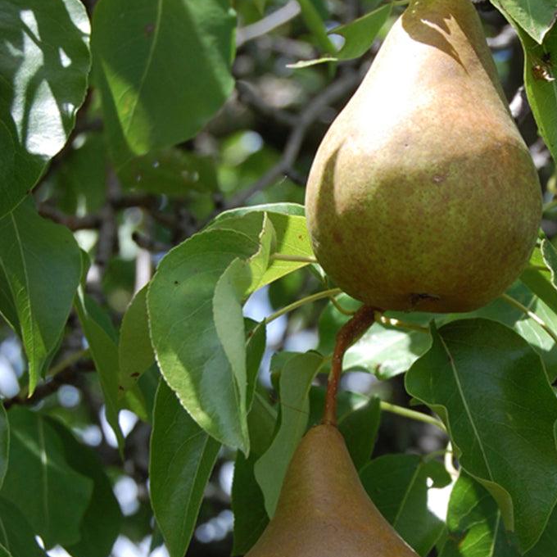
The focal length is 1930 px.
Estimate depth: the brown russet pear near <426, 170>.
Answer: About 54.2 centimeters.
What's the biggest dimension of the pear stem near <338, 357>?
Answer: About 3.9 centimeters.
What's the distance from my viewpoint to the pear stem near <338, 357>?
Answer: About 59.9 centimeters.
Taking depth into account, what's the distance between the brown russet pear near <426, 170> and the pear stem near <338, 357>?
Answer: About 8.2 centimeters.
